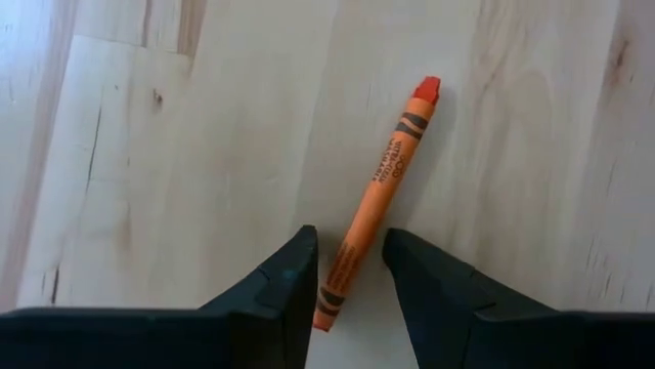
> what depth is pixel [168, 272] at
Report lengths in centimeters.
Approximately 9.5 centimeters.
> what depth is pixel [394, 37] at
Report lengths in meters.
Its depth is about 0.092 meters.
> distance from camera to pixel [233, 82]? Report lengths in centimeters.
About 9.2 centimeters from the camera.
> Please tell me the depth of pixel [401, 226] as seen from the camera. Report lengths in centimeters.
It's about 9.4 centimeters away.
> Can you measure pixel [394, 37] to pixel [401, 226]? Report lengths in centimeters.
Somewhere around 5.3 centimeters.
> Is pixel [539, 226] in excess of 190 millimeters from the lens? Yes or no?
No.
